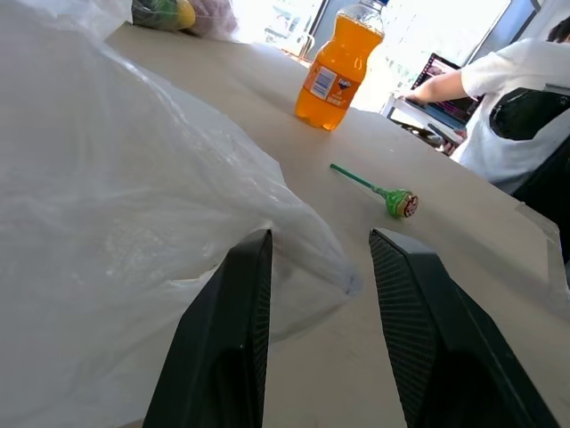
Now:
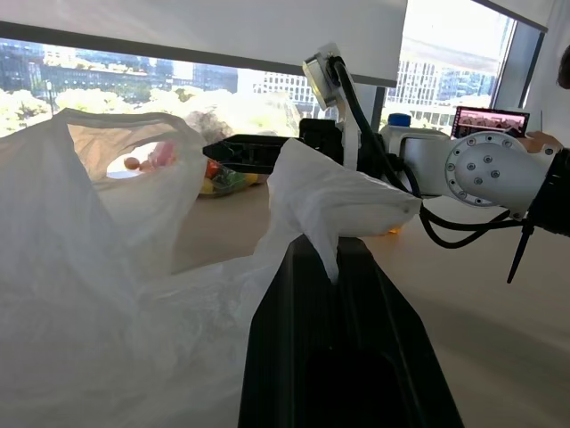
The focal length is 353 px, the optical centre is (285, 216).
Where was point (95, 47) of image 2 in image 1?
out of view
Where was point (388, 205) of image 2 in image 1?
moved
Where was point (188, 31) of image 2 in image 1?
out of view
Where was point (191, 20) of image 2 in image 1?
out of view
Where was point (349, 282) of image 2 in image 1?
on the gripper
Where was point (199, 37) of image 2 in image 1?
out of view
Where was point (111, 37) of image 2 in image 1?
out of view
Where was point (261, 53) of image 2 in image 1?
out of view
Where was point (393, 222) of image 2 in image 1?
moved
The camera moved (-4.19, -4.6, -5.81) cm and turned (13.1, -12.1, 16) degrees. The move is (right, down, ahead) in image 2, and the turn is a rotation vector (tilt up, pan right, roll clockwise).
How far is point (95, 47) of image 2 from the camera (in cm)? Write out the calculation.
In image 1: out of view, so can't triangulate
Depth by eye ≈ 70.0 cm
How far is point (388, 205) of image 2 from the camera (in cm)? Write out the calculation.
In image 1: it moved, so can't triangulate
Depth by eye ≈ 9.5 cm
